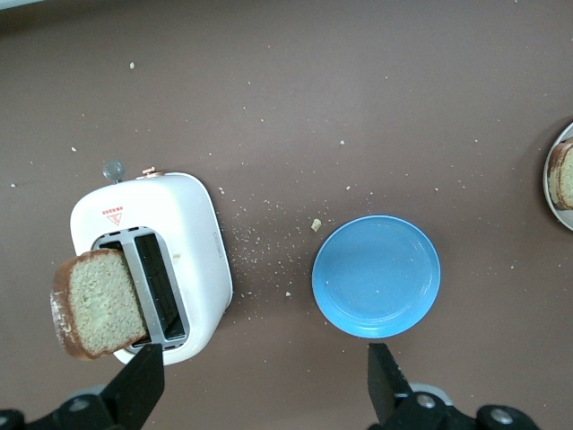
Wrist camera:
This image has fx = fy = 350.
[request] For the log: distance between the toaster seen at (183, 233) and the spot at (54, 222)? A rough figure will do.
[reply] ~299 mm
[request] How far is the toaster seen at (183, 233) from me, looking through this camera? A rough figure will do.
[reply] ~393 mm
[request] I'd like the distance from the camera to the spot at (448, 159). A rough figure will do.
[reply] ~528 mm
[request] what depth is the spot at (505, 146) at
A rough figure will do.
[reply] ~524 mm
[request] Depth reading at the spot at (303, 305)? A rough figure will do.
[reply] ~569 mm
